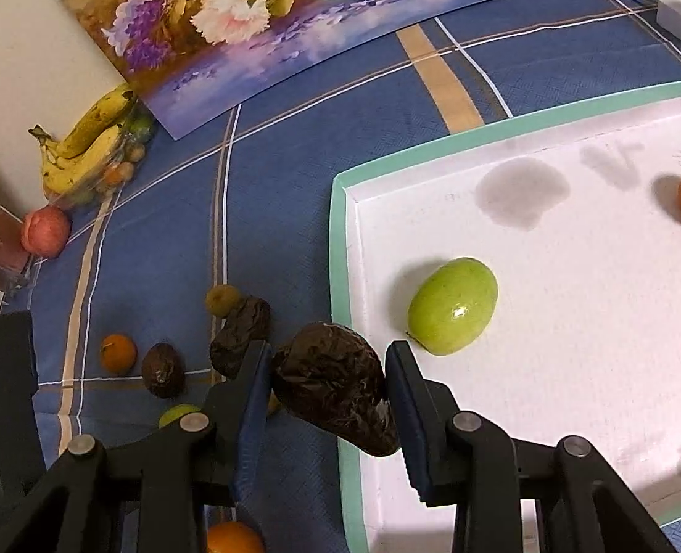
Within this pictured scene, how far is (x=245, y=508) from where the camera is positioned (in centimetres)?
19.9

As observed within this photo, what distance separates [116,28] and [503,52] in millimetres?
389

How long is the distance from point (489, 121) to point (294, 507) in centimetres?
27.2

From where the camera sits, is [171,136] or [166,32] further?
[171,136]

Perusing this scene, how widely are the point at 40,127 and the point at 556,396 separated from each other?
0.67 m

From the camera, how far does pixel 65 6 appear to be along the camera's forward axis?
0.28 meters

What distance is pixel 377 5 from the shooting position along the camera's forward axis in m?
0.30

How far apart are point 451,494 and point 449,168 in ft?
0.66

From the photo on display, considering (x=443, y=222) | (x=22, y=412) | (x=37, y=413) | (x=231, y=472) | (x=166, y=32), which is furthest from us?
(x=37, y=413)

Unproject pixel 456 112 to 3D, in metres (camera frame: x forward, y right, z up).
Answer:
(0.241, 0.083, 0.115)

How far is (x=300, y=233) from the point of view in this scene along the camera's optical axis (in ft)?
0.87

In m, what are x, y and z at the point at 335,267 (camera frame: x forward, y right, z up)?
(0.211, -0.003, 0.005)

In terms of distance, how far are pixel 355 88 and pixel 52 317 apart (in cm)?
46.2

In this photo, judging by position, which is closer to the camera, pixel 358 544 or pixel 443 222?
pixel 358 544

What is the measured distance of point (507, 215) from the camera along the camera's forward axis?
0.671ft

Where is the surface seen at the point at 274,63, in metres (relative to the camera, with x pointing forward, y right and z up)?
(0.348, -0.068, 0.223)

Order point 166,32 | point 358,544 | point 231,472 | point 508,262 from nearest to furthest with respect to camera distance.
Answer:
point 231,472, point 358,544, point 508,262, point 166,32

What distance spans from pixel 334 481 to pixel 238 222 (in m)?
0.21

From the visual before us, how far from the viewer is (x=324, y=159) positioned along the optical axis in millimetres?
282

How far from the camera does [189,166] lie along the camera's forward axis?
365 mm

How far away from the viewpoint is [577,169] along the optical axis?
194 millimetres

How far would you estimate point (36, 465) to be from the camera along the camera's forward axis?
0.09 meters
